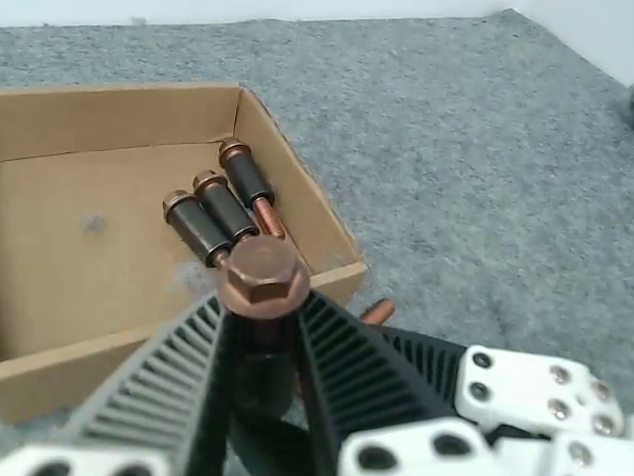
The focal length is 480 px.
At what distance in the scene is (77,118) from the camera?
26.9cm

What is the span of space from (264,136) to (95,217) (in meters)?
0.107

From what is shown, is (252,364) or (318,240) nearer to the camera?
(252,364)

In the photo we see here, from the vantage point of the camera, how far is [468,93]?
0.447m

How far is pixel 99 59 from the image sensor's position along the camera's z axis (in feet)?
1.158

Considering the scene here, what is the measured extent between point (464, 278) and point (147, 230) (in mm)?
189

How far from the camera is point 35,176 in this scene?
0.873 feet

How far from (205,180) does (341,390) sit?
0.658ft

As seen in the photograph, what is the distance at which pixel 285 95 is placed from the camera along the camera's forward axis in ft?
1.252

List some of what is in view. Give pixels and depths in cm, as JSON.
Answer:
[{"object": "bolt", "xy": [264, 278], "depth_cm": 11.1}, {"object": "dark sleeve", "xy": [257, 376], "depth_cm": 12.6}]

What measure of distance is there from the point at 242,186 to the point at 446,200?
148 millimetres

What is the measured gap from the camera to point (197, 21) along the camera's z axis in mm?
421

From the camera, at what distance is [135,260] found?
24.7cm

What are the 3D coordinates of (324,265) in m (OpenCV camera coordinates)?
(0.004, 0.015, 0.261)

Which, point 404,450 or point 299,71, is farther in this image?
point 299,71

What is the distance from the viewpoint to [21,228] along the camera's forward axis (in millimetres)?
243

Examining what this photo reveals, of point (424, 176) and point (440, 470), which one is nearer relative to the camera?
point (440, 470)

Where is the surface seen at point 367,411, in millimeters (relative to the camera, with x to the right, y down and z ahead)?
(9, 31, 85)
